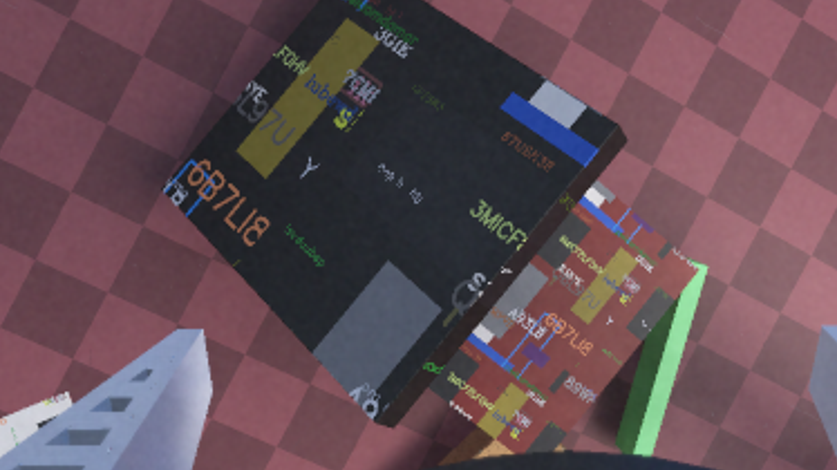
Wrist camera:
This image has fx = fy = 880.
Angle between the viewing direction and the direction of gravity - 14 deg
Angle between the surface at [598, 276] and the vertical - 90 deg
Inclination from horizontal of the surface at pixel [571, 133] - 45 deg
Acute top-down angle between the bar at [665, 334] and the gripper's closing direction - 74 deg
